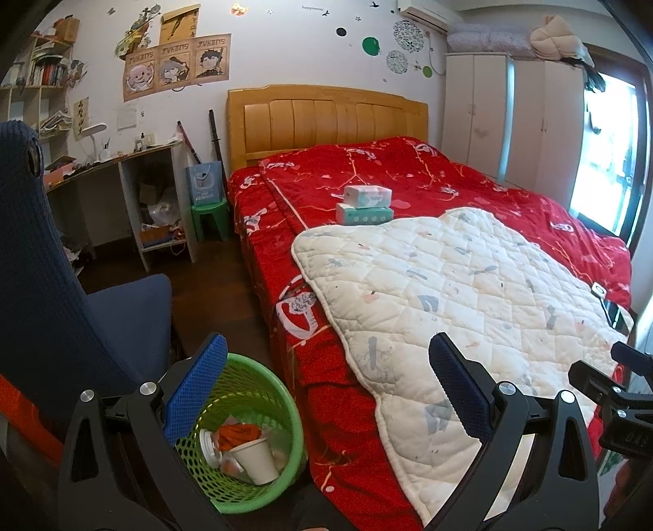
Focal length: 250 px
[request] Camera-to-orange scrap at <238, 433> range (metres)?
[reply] 0.40m.
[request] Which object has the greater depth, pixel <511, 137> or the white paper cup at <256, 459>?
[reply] Pixel <511, 137>.
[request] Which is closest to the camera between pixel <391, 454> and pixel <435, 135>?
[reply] Pixel <391, 454>.
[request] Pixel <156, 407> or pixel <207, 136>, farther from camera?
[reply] Pixel <207, 136>.
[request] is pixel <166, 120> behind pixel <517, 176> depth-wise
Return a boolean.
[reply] False
